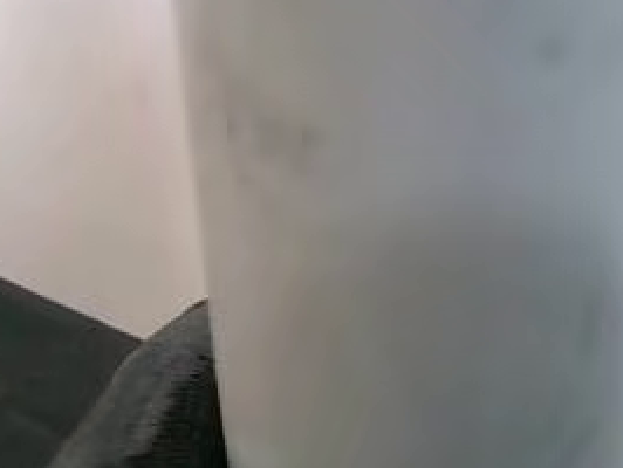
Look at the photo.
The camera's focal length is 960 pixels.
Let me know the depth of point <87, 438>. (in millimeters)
roughly 72 millimeters
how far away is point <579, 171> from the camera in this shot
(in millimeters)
roughly 54 millimeters
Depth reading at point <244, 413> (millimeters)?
roughly 67 millimeters
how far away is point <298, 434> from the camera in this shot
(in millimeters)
roughly 64 millimeters
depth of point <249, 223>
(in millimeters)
roughly 59 millimeters
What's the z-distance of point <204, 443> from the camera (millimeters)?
roughly 71 millimeters
